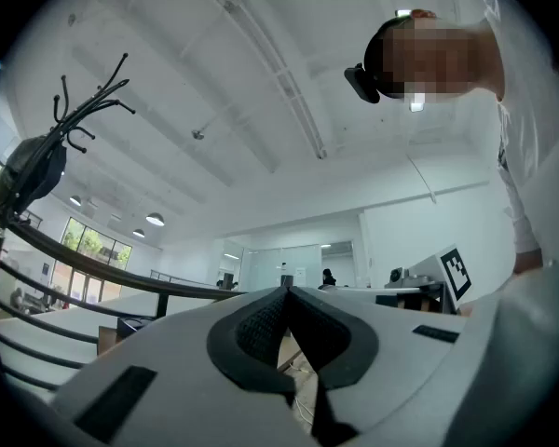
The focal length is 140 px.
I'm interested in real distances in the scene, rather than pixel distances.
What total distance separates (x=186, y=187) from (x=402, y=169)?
641.2 centimetres

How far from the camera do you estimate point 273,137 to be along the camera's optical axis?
3007mm

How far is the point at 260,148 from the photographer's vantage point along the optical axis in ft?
10.693

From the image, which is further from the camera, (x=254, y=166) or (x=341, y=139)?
(x=254, y=166)

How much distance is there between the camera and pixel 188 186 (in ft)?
15.265

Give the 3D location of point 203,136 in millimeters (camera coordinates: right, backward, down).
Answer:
(-1332, -2053, -1498)

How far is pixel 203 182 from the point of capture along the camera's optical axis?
14.762 feet

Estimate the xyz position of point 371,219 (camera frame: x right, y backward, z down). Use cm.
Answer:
(158.9, -216.0, -6.8)

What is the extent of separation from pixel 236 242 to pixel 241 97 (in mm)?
4691

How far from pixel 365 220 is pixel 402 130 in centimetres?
225.5

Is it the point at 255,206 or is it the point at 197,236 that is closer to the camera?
the point at 255,206

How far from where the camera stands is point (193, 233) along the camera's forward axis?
4.846m

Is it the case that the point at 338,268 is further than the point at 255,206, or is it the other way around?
the point at 338,268

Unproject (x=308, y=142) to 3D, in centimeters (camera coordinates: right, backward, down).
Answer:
(61.3, -270.6, -174.9)

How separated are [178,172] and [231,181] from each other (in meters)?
1.853

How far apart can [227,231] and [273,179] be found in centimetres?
194.0

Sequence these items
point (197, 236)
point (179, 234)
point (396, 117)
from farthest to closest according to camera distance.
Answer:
point (179, 234) → point (197, 236) → point (396, 117)

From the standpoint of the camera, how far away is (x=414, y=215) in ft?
5.888

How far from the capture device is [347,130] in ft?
8.082

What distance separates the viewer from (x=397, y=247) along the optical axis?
71.51 inches

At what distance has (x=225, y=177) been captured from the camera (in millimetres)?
4306

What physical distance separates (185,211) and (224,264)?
2.982 m

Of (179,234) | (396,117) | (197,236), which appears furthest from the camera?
(179,234)
